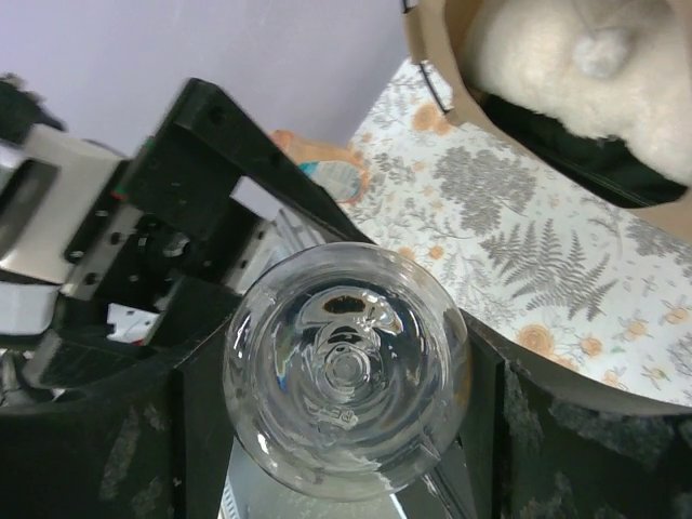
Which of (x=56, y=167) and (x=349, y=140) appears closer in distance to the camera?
(x=56, y=167)

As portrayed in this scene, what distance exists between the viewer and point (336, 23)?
656 millimetres

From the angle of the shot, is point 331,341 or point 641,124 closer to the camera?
point 331,341

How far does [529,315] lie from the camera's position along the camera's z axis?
469 millimetres

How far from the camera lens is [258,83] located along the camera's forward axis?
66.8cm

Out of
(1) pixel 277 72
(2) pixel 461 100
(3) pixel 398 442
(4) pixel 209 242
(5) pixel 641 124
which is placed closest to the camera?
(3) pixel 398 442

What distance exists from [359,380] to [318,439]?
0.019 metres

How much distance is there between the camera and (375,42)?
0.704 m

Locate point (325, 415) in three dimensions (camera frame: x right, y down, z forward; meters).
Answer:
(-0.006, 0.040, 0.112)

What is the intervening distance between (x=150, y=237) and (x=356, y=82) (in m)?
0.629

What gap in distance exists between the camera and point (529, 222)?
0.490m

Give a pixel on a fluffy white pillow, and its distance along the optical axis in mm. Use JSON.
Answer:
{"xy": [573, 77], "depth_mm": 388}

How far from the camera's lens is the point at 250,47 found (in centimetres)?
62.6

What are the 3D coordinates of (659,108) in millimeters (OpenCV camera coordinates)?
(250, -126, 339)

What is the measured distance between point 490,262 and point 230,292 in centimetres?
36.8

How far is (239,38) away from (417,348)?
634mm

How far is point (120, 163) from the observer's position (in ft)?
0.572

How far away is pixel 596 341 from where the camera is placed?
41.8cm
